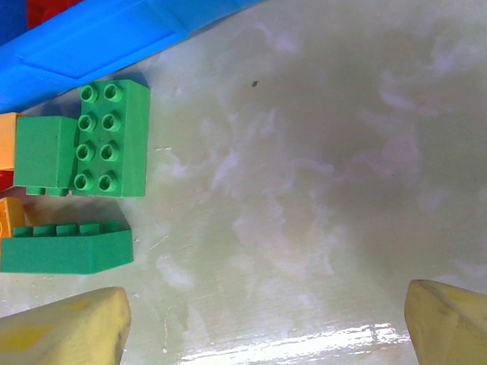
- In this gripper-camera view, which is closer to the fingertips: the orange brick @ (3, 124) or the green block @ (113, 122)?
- The green block.
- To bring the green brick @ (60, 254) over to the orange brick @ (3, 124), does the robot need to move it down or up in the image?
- Up.
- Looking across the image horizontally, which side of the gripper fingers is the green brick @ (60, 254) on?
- Left.
